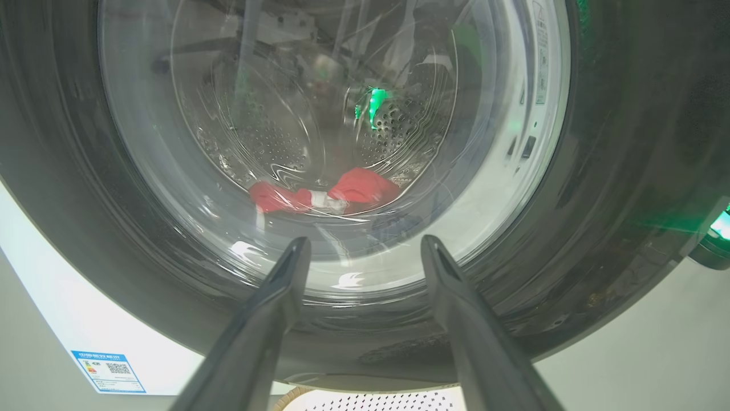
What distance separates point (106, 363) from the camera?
0.373 m
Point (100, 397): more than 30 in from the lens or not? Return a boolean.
False
